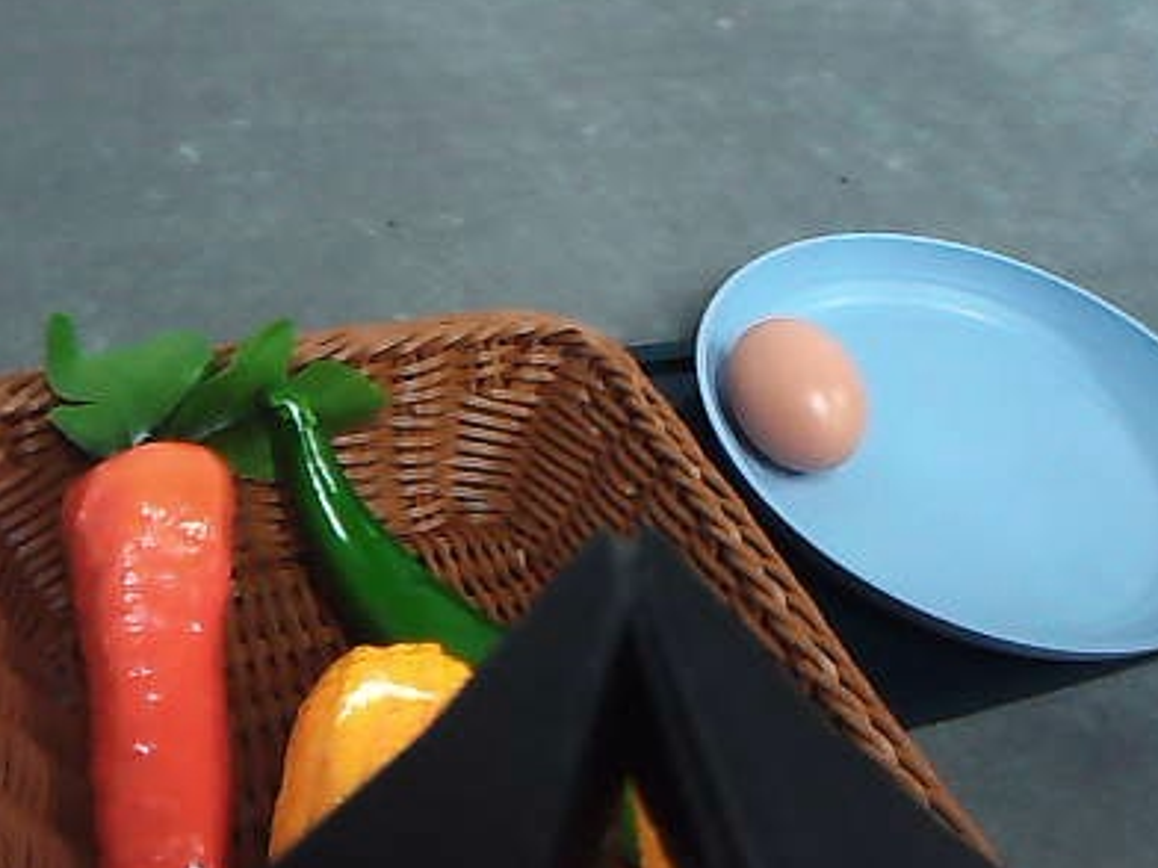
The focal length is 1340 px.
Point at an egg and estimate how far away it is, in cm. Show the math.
Location: (793, 388)
Endpoints: (740, 337), (853, 450)
Apparent size = √((853 - 740)² + (450 - 337)²) = 160 px
Actual size ≈ 5.3 cm
Distance from the camera = focal length × actual size / apparent size = 1340 × 5.3 / 160 = 44.4 cm
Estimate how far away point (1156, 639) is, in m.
0.404
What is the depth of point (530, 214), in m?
0.566
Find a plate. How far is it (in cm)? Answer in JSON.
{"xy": [1056, 494], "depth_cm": 48.2}
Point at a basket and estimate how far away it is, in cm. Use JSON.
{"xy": [524, 441], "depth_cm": 40.3}
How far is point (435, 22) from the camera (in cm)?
69.5
